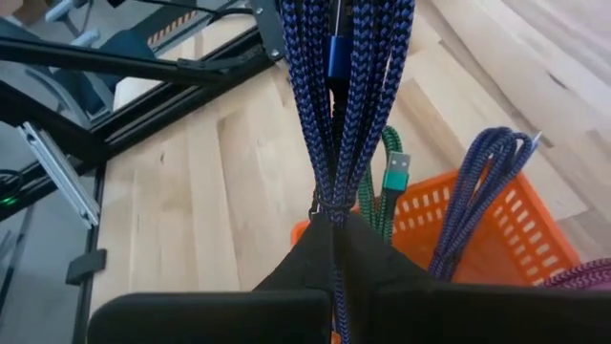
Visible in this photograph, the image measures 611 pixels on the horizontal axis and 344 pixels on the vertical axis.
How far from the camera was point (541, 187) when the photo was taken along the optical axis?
22.6cm

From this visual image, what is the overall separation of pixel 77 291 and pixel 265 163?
0.279 m

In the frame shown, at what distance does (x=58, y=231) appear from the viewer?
1883mm

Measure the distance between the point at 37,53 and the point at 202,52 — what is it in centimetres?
22.3

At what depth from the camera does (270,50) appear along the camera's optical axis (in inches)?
15.24

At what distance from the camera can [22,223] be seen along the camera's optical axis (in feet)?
6.882

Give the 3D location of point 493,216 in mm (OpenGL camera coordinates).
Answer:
(138, -30, -222)

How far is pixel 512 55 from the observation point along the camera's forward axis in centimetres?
28.3

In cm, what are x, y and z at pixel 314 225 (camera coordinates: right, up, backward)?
(0.3, -1.5, -9.2)

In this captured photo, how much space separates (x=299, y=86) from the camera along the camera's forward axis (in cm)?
8.8

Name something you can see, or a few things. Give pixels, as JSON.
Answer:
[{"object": "basket", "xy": [479, 231]}, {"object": "green USB cable", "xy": [394, 177]}, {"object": "bundled blue braided USB cable", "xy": [339, 114]}]

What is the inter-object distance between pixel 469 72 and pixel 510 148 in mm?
150

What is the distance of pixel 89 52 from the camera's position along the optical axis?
1.137 ft

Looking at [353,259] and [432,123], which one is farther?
[432,123]

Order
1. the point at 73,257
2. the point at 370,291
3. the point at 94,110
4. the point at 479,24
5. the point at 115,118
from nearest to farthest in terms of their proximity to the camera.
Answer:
1. the point at 370,291
2. the point at 479,24
3. the point at 73,257
4. the point at 115,118
5. the point at 94,110

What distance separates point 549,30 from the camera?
0.918 feet

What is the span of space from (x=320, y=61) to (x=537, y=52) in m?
0.289

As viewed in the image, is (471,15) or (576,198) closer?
(576,198)
